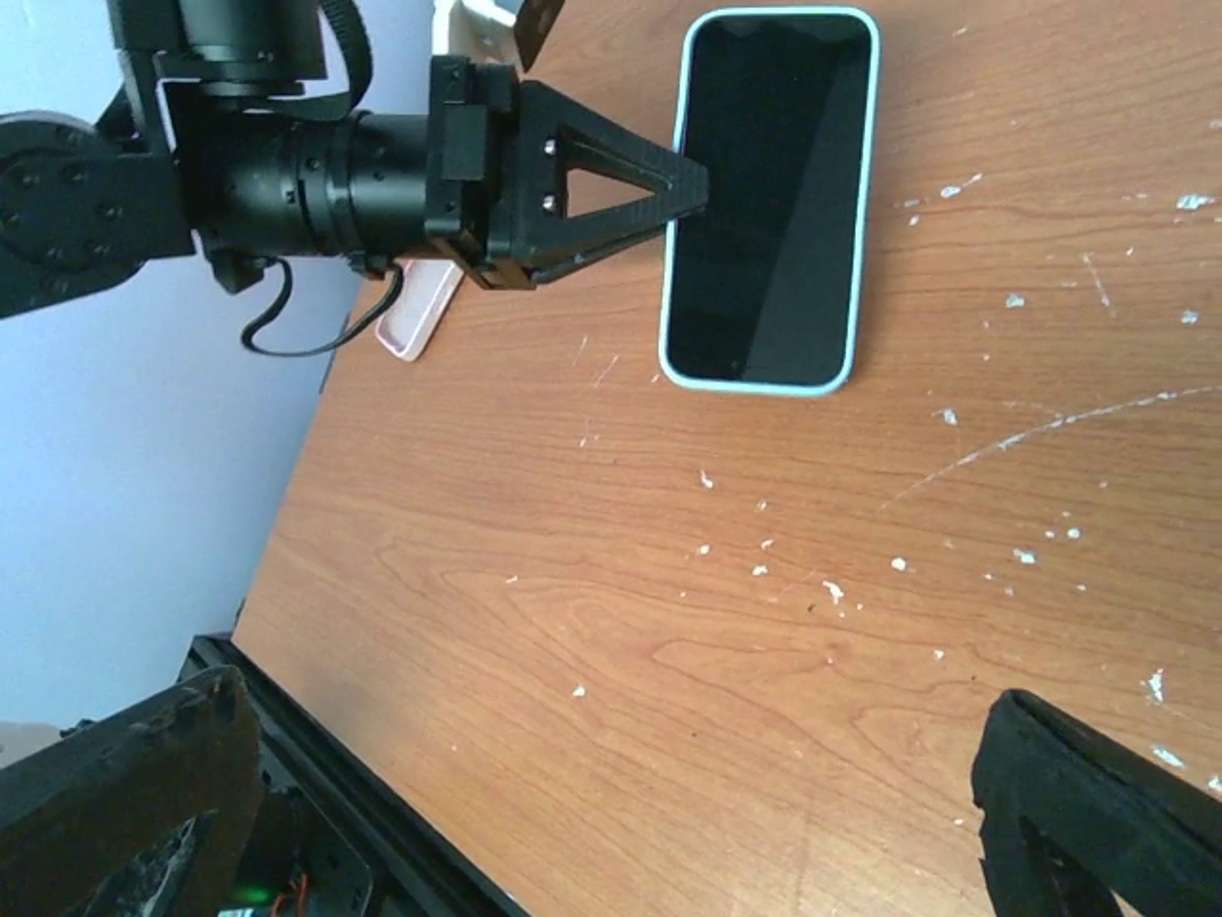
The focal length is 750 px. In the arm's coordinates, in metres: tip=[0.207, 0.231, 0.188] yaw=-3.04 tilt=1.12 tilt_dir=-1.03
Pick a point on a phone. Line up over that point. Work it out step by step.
Phone: at (778, 85)
Going straight down, the gripper lands at: (1042, 775)
Gap right in the image ≈ -0.017 m
Gap up in the image ≈ 0.251 m
Image right, in the arm's axes = (cos(yaw), sin(yaw)) = (cos(-3.04), sin(-3.04)) = (-0.995, -0.101)
Image up, in the arm's axes = (-sin(yaw), cos(yaw)) = (0.101, -0.995)
Move = gap right × image right + gap up × image up = -0.017 × (-0.995, -0.101) + 0.251 × (0.101, -0.995) = (0.042, -0.248) m
Target = tip + move = (0.207, 0.231) + (0.042, -0.248) = (0.249, -0.017) m
Distance to move = √(0.042² + (-0.248)²) = 0.252 m
Already lined up (within 0.02 m)? 0.252 ≥ 0.02, so no
